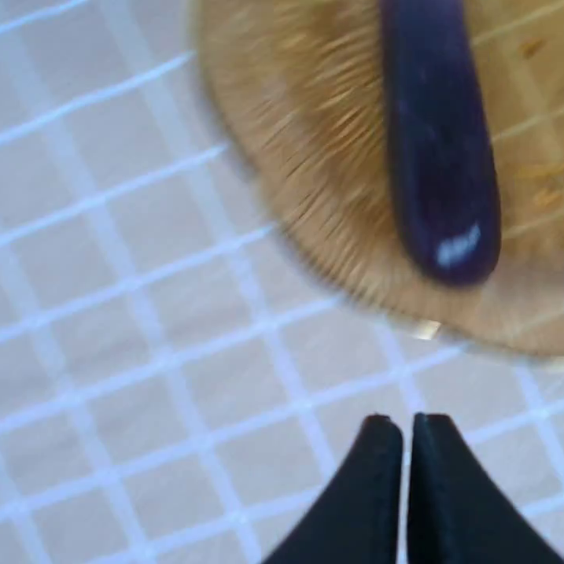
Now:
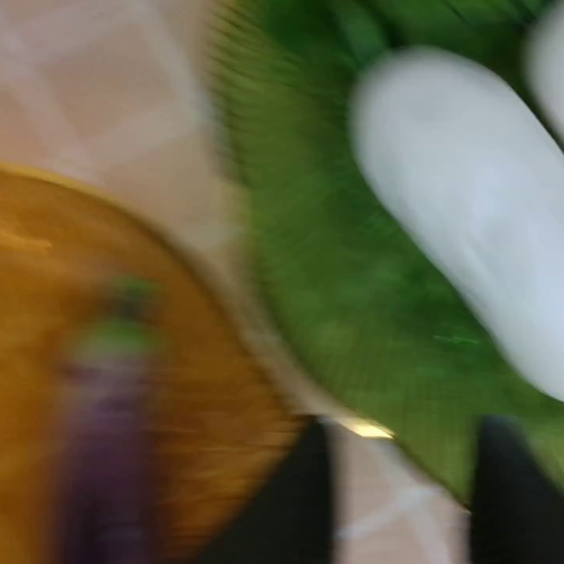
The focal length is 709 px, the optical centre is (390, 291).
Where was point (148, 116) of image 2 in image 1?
out of view
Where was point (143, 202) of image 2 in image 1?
out of view
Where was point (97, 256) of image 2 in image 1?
out of view
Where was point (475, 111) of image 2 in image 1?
out of view
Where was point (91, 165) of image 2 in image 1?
out of view
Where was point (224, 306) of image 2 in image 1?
out of view
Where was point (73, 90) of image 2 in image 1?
out of view
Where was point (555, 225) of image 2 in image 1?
out of view
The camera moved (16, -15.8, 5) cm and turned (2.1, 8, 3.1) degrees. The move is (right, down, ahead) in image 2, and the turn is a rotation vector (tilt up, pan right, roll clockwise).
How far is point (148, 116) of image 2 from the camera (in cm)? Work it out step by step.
In image 1: out of view, so can't triangulate
Depth by eye ≈ 23.6 cm
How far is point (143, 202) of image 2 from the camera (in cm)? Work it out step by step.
In image 1: out of view, so can't triangulate
Depth by eye ≈ 23.8 cm
